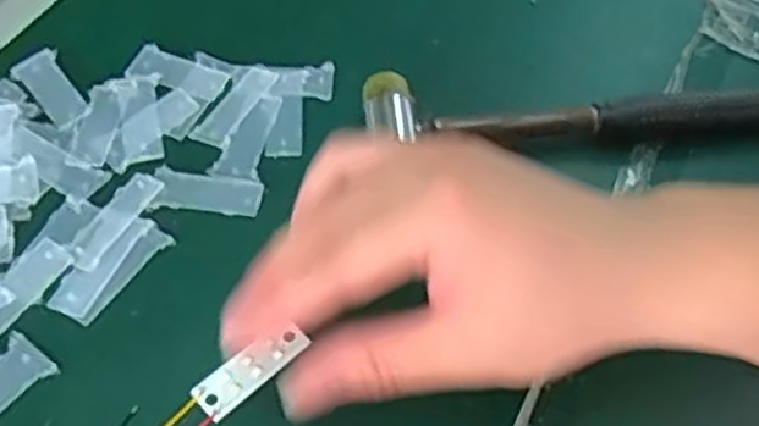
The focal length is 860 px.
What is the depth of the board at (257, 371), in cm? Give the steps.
Endpoints: (200, 410), (298, 330)
True size ≈ 4.9 cm
Apparent size = √((298 - 200)² + (410 - 330)²) = 127 px
Depth = focal length · true size / apparent size = 860 · 4.9 / 127 = 33.2 cm
